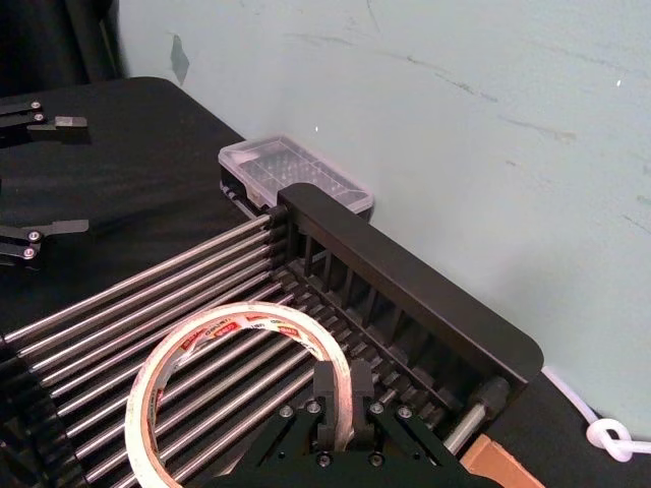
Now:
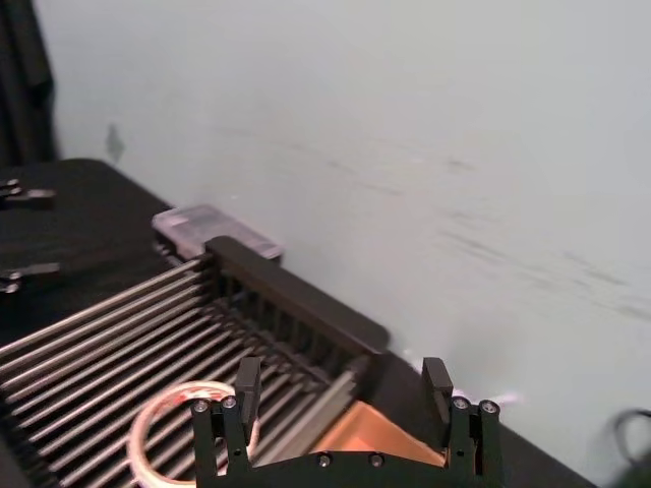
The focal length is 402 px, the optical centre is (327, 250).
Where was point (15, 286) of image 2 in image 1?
[32, 251]
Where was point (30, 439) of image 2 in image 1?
[66, 434]
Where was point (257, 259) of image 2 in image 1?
[345, 220]
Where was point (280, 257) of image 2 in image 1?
[370, 210]
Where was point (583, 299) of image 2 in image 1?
out of view
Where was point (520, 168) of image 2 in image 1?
out of view
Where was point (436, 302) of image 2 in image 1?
[603, 299]
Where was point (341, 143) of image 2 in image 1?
[481, 53]
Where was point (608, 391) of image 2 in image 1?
out of view
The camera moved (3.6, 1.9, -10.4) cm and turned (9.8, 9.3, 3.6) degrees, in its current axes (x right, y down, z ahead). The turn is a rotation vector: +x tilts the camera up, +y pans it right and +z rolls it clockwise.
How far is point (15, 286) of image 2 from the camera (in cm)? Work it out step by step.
In image 1: (32, 251)
Lens distortion: small
With the camera's turn undone = (32, 251) rotated by (-9.8, -9.3, -3.6) degrees = (-88, 350)
Parallax in x = -88 − 15 = -103 px
Pixels from centre = -88 − 327 = -415 px
Depth = (focal length × move right − pixels from centre × move ahead) ÷ parallax = (402 × 3.6 − (-415) × (-10.4)) ÷ (-103) = (1447.2 − 4316) ÷ (-103) = -2868.8 ÷ (-103) = 27.9 cm
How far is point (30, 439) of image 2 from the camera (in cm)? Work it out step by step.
In image 1: (66, 434)
Lens distortion: small
With the camera's turn undone = (66, 434) rotated by (-9.8, -9.3, -3.6) degrees = (-60, 584)
Parallax in y = 584 − 439 = 145 px
Pixels from centre = 584 − 250 = 334 px
Depth = (focal length × move down − pixels from centre × move ahead) ÷ parallax = (402 × 1.9 − 334 × (-10.4)) ÷ 145 = (763.8 − (-3473.6)) ÷ 145 = 4237.4 ÷ 145 = 29.2 cm
